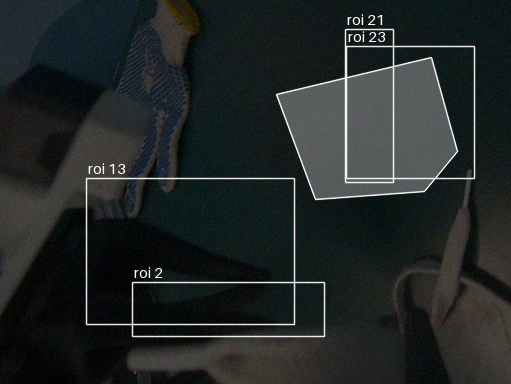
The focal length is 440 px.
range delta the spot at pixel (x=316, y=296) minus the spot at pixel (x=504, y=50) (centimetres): 13.1
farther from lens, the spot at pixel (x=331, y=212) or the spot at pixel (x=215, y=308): spot at pixel (x=331, y=212)
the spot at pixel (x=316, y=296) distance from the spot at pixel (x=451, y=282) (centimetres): 10.9
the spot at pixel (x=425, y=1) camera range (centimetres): 21.6
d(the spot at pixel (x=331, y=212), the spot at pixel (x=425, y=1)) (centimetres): 13.8
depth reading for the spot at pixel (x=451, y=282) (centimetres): 22.2
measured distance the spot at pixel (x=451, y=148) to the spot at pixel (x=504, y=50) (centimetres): 5.5
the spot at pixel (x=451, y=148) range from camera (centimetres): 21.6
